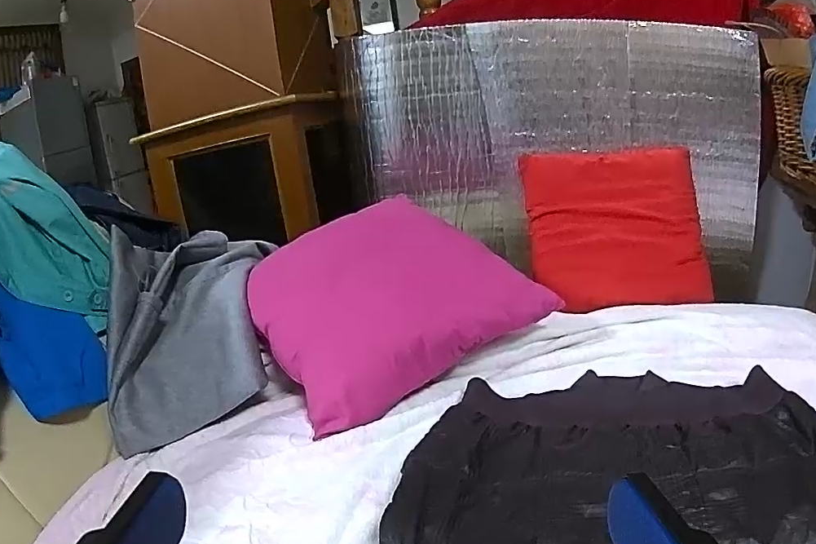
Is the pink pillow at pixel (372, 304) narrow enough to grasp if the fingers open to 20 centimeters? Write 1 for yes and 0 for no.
0
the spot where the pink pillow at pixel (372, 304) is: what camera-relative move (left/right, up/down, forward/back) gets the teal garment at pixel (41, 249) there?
52.7 centimeters to the right, 9.3 centimeters down and 5.2 centimeters forward
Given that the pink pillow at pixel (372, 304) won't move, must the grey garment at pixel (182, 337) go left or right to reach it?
right
